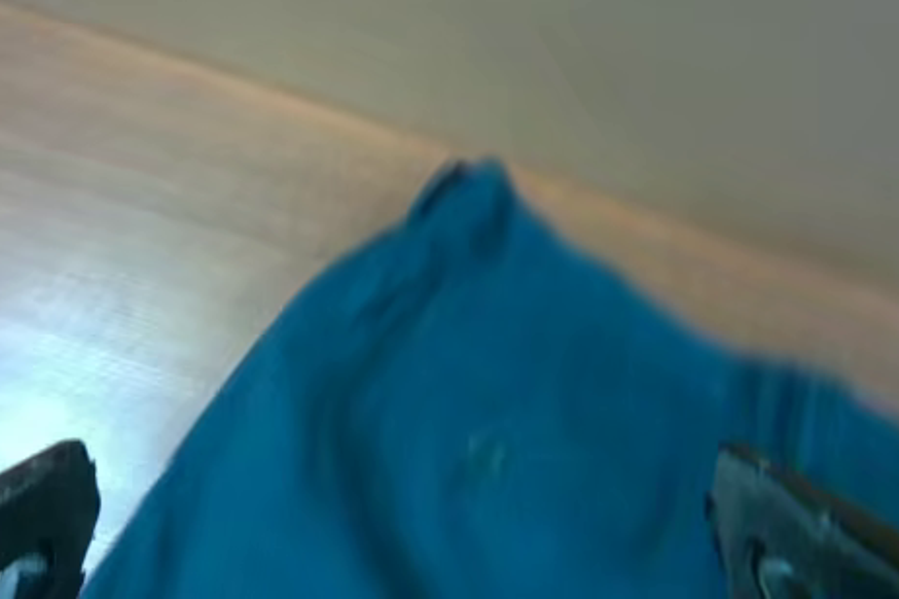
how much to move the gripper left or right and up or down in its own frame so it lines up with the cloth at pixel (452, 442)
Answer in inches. Right: 0.8 inches, down: 5.0 inches.
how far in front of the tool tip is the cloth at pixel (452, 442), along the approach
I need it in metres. About 0.143 metres.
